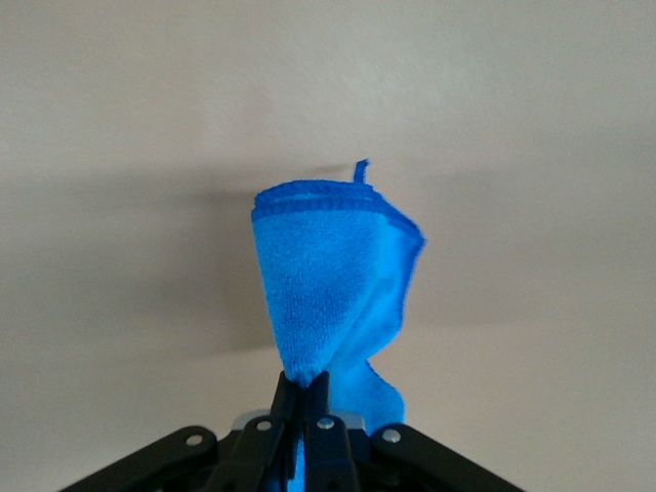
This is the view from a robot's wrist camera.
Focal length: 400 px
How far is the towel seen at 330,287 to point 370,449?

60 mm.

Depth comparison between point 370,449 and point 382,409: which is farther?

Point 382,409.

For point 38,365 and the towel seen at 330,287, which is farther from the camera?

Point 38,365.

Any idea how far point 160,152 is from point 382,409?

273 mm.

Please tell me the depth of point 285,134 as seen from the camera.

330 mm.

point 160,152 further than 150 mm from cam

Yep.

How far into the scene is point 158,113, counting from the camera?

318 mm.

